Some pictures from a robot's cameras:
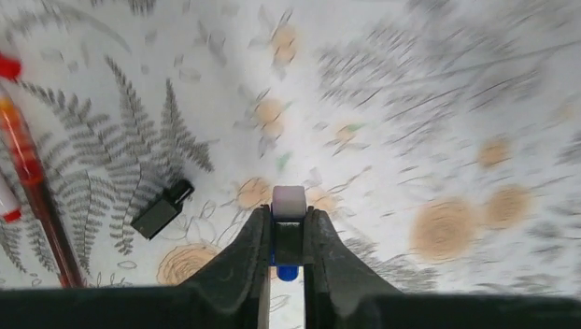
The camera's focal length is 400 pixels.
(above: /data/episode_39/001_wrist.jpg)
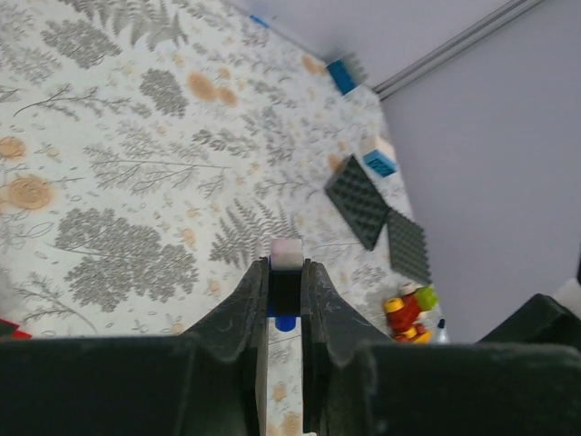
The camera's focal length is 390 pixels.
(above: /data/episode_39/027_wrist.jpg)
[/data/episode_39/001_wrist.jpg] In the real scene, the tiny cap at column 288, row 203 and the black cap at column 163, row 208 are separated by 0.08 meters, point to point.
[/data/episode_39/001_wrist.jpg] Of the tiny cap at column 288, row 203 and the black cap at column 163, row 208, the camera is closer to the tiny cap.
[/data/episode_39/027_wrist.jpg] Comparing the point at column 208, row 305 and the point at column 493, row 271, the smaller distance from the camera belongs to the point at column 208, row 305.
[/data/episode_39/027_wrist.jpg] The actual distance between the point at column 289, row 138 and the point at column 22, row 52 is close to 0.34 meters.
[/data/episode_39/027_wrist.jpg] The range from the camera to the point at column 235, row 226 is 0.45 meters.
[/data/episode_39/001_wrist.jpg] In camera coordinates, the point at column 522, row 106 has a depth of 0.22 meters.
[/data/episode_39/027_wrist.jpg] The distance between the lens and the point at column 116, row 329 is 0.32 meters.
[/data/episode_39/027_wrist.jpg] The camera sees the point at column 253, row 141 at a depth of 0.53 meters.
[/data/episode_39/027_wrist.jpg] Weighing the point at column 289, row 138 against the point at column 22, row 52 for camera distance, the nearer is the point at column 22, row 52.
